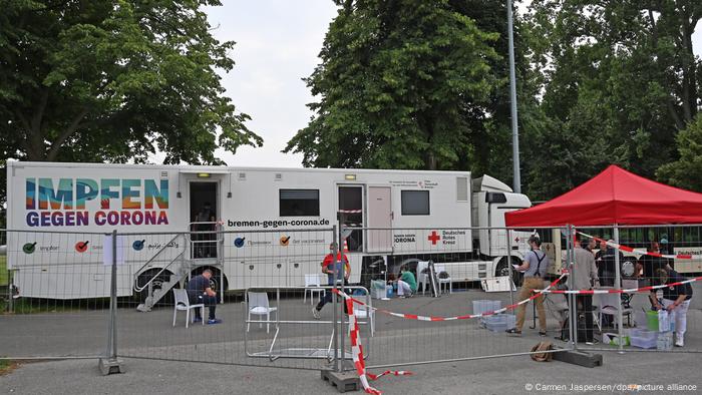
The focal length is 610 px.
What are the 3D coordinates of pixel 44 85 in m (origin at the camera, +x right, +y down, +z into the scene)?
(-8.43, -3.08, 16.69)

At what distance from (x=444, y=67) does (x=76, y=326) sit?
15.1 metres

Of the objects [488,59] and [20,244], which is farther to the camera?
[488,59]

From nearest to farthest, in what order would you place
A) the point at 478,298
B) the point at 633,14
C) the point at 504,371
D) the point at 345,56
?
1. the point at 504,371
2. the point at 478,298
3. the point at 345,56
4. the point at 633,14

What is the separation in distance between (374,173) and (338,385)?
943cm

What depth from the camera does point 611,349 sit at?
8492mm

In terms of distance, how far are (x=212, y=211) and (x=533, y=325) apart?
326 inches

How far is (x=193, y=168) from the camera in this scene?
45.5ft

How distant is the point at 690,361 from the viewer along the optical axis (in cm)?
785

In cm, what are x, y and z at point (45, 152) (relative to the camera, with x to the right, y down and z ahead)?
(-979, -143, 1945)

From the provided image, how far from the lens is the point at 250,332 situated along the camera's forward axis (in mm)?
10344

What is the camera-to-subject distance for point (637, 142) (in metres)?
29.8

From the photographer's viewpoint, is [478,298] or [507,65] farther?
[507,65]

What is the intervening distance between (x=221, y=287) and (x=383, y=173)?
512 cm

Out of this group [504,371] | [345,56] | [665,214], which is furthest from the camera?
[345,56]

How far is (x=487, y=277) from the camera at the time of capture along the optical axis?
14.9 meters

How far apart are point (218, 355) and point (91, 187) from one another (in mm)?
6470

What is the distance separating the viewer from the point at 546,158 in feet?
85.9

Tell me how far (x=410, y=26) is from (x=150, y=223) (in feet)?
42.1

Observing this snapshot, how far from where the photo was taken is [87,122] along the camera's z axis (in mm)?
18797

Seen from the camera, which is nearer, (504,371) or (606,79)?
(504,371)

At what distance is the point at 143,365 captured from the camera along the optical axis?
775cm

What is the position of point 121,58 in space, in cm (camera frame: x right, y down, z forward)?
(-607, -368, 1608)
